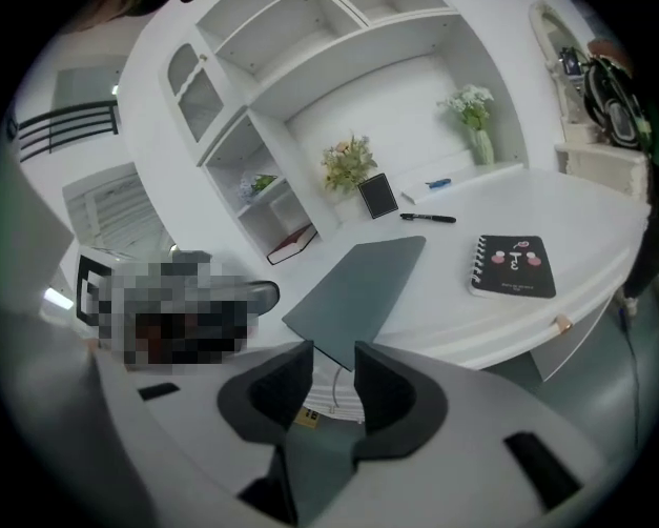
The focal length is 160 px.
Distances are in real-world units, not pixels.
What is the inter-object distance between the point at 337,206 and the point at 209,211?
2.736 feet

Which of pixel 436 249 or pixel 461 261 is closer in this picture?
pixel 461 261

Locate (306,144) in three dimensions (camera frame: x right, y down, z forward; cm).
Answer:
(-9.8, -49.2, 56.4)

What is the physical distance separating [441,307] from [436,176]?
2.014ft

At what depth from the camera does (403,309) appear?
0.522 feet

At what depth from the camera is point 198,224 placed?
3.098ft

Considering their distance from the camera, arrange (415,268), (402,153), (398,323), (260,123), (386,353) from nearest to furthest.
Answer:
1. (386,353)
2. (398,323)
3. (415,268)
4. (260,123)
5. (402,153)

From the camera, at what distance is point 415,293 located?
16.7cm

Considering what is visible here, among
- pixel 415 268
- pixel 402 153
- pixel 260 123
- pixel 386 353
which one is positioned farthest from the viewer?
pixel 402 153

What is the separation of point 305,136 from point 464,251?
0.690 m

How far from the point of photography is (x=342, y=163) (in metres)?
0.494

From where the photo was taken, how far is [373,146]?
0.517m

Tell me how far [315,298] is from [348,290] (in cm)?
5.6

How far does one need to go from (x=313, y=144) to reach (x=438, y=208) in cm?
53.9

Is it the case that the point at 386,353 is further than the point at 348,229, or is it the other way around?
the point at 348,229

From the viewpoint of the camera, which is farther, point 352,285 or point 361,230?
point 361,230

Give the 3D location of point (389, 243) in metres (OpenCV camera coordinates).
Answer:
(0.109, -0.037, 0.276)

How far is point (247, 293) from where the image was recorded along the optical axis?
0.127 metres

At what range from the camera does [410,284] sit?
0.601ft

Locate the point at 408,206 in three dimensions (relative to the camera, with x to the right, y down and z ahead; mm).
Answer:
(233, -171, 426)

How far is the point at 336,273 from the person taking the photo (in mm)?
282

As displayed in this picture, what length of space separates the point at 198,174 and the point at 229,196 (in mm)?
536

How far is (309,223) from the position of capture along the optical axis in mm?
745
